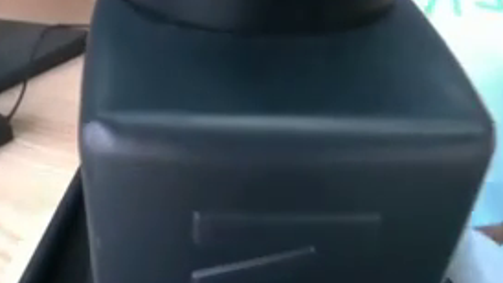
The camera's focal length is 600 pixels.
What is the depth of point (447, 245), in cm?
5.8
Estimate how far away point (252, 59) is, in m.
0.06
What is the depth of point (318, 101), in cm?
5.3
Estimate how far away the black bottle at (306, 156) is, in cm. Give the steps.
Physical size ≈ 3.6 cm
Opposite edges: (83, 156), (489, 156)
Size in pixels = 489 - 83 = 406 px
Distance from the camera = focal length * physical size / size in pixels = 600 * 3.6 / 406 = 5.3 cm
